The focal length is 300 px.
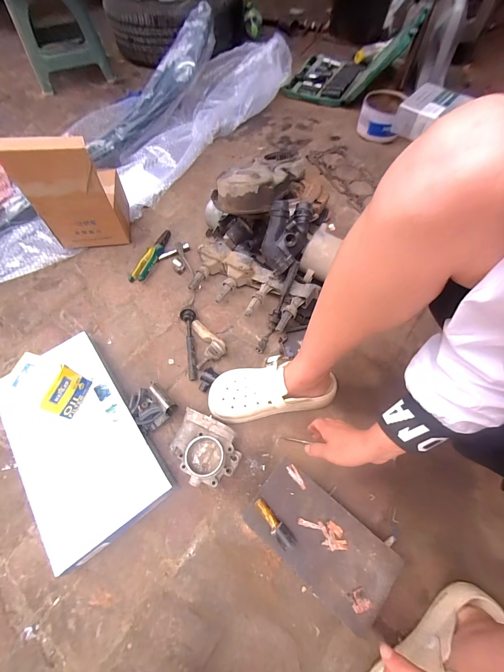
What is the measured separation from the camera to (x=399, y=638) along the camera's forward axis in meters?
0.45

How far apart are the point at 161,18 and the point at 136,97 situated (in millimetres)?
364

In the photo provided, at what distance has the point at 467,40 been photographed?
48.99 inches

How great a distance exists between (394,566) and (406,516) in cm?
10.8

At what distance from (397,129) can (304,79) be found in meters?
0.66

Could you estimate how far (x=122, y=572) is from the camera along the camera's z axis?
19.13 inches

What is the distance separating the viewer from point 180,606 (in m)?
0.47

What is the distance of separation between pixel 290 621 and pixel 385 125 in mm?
1307

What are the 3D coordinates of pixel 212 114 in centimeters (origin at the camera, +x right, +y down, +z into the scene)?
(-13.9, -78.7, 105.5)

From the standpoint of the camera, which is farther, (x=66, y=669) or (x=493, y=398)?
(x=66, y=669)

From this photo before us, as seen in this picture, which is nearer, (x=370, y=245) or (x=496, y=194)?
(x=496, y=194)

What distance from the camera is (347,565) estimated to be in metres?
0.44

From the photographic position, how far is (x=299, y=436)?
1.895 feet

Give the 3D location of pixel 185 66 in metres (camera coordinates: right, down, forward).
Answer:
(-0.232, -0.938, 1.034)

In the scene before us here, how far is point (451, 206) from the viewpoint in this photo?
0.23 m

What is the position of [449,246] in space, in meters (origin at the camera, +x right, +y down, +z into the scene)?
(0.165, -0.075, 0.249)

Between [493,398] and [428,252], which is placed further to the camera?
[493,398]

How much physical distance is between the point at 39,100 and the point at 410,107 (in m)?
1.32

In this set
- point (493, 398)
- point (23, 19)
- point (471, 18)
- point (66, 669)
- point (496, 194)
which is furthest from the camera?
point (471, 18)

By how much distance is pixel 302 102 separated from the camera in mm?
1125

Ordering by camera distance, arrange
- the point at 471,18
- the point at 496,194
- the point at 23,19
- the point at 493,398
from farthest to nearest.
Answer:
the point at 471,18, the point at 23,19, the point at 493,398, the point at 496,194

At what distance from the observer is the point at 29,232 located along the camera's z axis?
30.13 inches

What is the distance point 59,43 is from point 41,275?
107.0 cm
